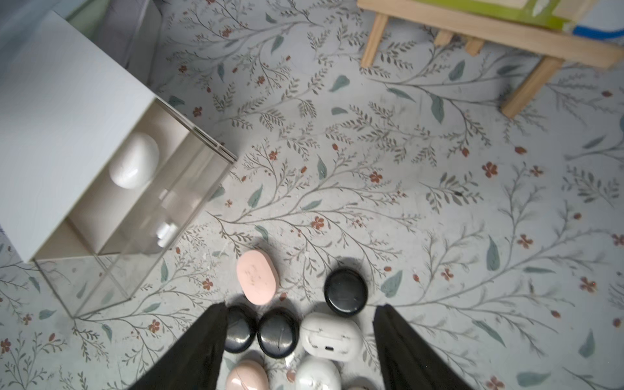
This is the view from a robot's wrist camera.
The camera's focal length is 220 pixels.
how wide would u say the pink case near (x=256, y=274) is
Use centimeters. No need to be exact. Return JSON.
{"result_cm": 4}
